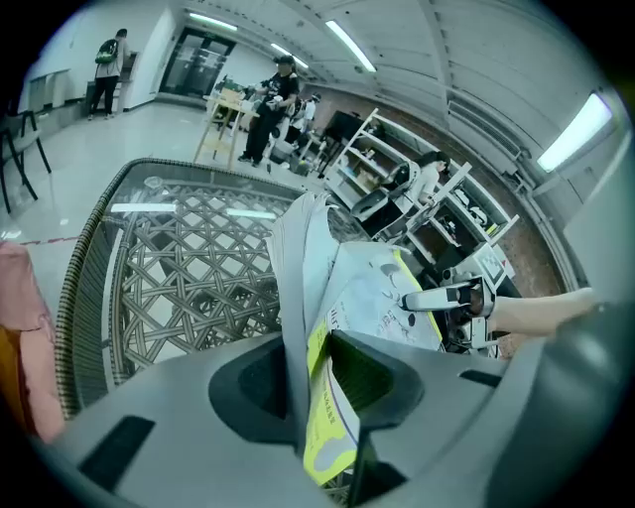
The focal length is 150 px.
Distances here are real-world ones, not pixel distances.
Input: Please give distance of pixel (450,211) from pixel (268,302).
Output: ~10.1 feet
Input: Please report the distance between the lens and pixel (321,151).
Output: ~11.0 feet
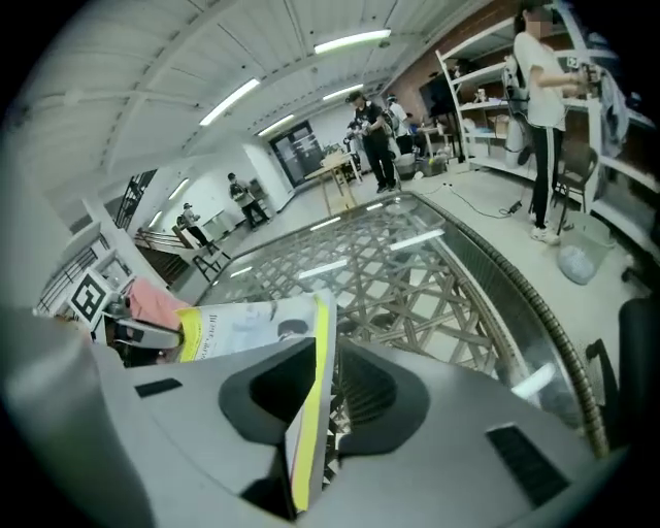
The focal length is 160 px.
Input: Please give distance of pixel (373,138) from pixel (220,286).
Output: ~8.5 feet
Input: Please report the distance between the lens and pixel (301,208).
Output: ~12.3 feet
